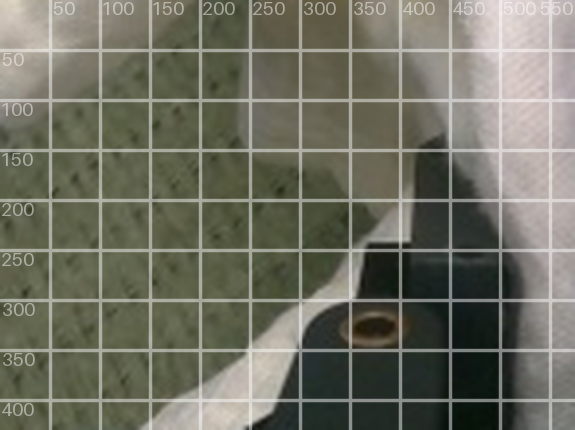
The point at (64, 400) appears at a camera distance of 345mm.
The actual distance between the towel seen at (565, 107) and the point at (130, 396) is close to 275mm.
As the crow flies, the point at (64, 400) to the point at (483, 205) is 281mm.
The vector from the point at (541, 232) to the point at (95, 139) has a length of 304mm.
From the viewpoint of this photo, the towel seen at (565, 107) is 89mm away.
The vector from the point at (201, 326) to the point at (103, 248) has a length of 53mm.
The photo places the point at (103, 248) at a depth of 358mm.
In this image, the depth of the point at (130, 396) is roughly 337mm.
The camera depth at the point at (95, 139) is 372mm.
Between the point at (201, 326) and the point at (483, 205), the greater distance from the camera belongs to the point at (201, 326).
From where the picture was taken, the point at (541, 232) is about 88mm away.
